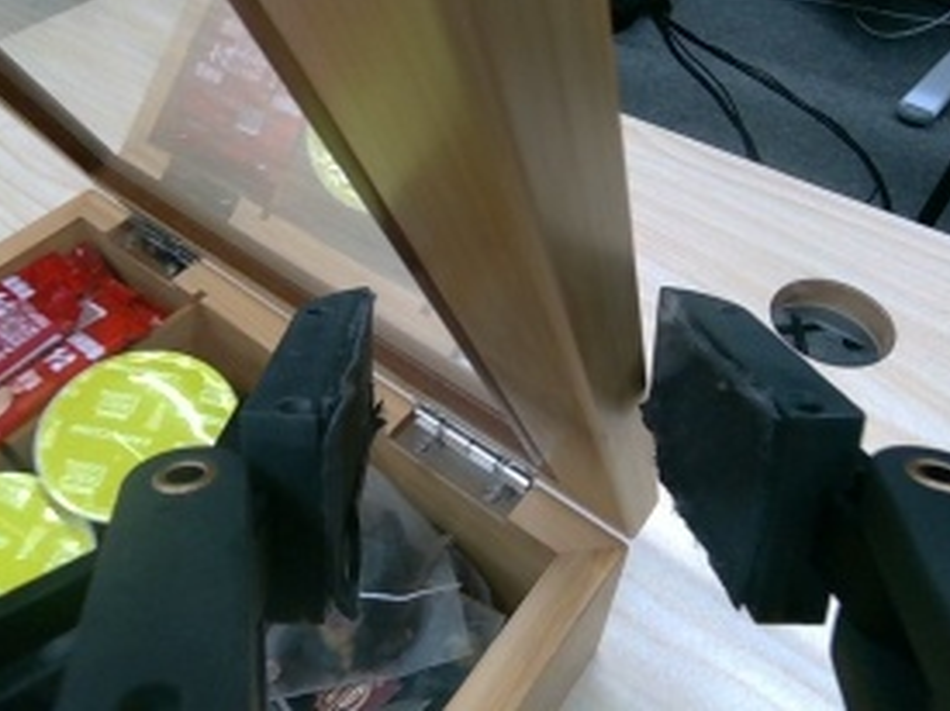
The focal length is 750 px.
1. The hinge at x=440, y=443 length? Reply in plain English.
Roughly 3.5 cm at its longest.
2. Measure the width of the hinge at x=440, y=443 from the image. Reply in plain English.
I'd say 1.5 cm.
